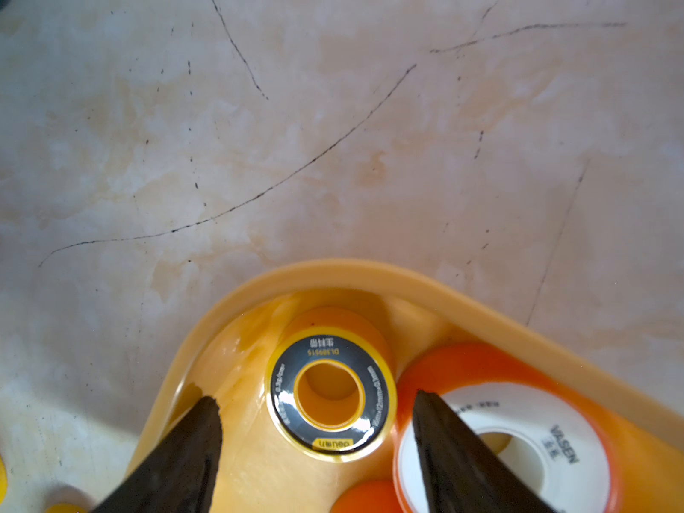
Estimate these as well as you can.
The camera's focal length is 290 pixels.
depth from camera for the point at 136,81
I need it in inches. 5.0 in
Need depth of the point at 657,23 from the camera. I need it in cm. 10.9 cm
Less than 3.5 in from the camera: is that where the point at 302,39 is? No
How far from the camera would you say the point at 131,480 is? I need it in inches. 2.3 in
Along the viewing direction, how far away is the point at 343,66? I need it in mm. 119 mm
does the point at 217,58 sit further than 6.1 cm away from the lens Yes
